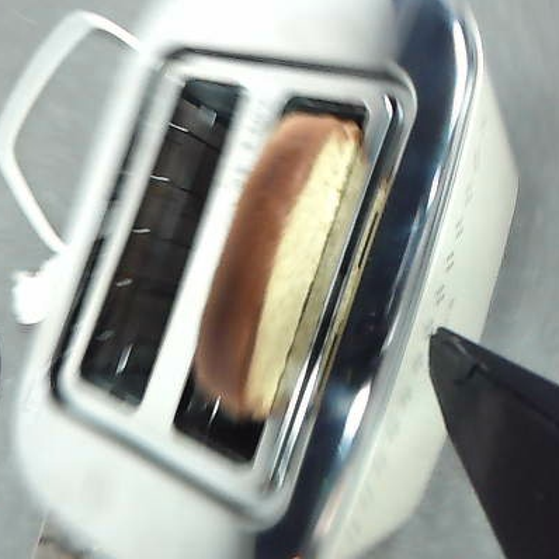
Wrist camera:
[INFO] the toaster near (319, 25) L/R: right
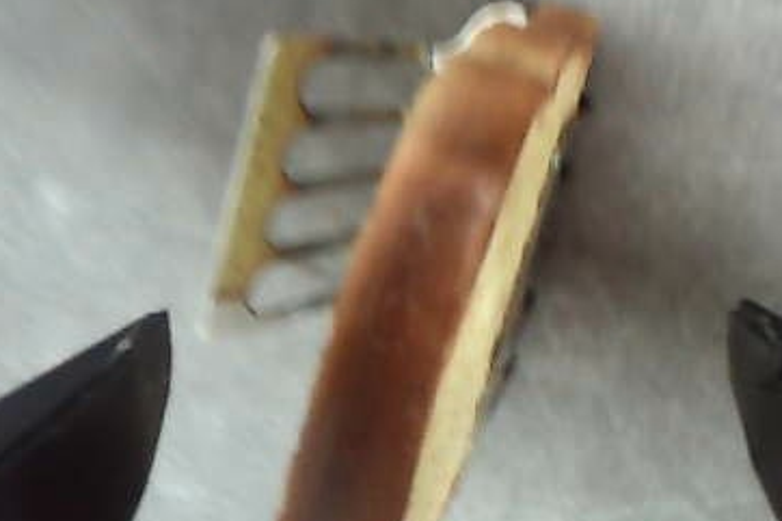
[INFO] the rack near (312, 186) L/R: left
